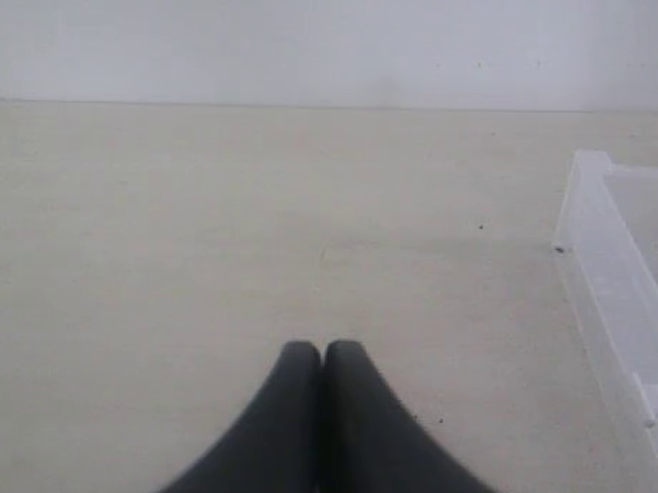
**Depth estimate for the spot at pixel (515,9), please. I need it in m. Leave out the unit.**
0.600

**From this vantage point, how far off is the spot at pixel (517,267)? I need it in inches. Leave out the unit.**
17.7

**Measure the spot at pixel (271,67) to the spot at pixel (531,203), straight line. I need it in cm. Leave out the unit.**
26.9

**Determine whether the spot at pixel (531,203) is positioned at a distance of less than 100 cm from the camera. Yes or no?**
Yes.

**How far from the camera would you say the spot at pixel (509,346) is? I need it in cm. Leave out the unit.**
39.0

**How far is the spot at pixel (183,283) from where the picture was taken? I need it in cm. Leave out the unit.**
43.9

